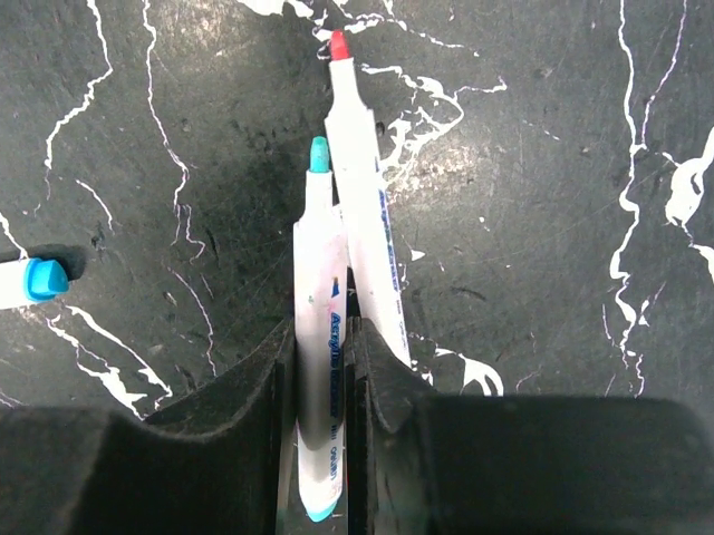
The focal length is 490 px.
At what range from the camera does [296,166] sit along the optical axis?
0.440 feet

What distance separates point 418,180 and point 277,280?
52 millimetres

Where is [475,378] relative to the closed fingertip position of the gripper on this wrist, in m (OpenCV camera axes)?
(0.053, 0.021, 0.025)

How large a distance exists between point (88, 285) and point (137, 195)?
3.4cm

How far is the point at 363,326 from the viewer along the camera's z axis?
0.440 ft

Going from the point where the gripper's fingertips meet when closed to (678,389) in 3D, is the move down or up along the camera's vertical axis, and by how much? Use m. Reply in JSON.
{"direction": "down", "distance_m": 0.028}

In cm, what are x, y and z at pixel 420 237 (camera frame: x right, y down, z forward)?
(1.9, -0.9, 14.6)

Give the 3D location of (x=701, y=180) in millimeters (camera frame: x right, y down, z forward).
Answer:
(105, -27, 149)

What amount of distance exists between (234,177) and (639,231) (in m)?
0.126

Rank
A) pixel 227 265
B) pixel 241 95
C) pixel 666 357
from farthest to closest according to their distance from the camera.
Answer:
pixel 666 357, pixel 227 265, pixel 241 95

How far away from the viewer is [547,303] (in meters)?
0.163

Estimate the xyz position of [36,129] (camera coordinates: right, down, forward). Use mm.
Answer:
(-83, -36, 123)

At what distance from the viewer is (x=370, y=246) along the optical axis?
13.7 cm

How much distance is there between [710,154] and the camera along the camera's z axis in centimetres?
14.5

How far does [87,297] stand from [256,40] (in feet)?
0.296

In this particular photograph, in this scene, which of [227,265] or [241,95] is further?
[227,265]

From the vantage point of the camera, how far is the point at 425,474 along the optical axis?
1.73 inches

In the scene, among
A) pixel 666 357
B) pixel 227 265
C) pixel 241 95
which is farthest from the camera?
pixel 666 357

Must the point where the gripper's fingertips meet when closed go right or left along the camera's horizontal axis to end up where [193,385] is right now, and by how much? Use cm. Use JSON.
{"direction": "left", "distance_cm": 4.5}

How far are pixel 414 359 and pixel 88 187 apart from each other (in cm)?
11.4

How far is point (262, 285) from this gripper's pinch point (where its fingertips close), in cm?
2.3

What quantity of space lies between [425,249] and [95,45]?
0.338ft

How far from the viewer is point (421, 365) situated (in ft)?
0.553

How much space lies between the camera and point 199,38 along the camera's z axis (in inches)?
4.65

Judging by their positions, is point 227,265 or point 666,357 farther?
point 666,357

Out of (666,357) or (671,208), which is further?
(666,357)

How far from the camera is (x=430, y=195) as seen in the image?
0.140 m
